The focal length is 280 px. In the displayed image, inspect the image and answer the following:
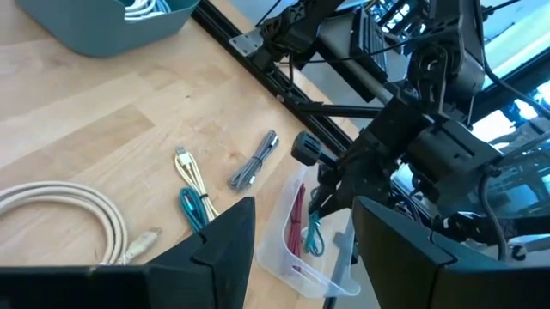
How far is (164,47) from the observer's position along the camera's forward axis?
1.706 feet

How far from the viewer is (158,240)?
0.340m

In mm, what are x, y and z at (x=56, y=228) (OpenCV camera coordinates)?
(-230, 74, 286)

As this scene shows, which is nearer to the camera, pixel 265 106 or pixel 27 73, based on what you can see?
pixel 27 73

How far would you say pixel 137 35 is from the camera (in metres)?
0.427

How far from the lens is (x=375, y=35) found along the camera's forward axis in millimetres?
1052

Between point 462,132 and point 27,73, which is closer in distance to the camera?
point 462,132

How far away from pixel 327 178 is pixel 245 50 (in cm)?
40.2

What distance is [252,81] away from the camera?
0.624 meters

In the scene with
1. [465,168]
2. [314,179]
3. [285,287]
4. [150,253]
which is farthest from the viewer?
[314,179]

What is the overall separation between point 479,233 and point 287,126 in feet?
1.652

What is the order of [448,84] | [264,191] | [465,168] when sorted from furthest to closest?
[264,191], [448,84], [465,168]

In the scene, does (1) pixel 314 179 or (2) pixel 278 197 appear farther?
(1) pixel 314 179

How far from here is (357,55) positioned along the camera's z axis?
87.5cm

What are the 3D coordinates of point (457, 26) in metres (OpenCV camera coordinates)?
(0.183, -0.133, 0.279)

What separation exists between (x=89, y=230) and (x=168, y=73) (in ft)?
0.971

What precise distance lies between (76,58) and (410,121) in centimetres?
46.2

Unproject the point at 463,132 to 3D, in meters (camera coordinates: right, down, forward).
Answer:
(0.184, -0.025, 0.273)

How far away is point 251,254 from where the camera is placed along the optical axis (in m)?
0.094

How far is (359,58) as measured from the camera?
880 millimetres

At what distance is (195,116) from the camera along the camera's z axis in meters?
0.475

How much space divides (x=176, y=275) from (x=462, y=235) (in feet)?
2.566

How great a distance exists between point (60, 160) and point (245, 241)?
34.0cm
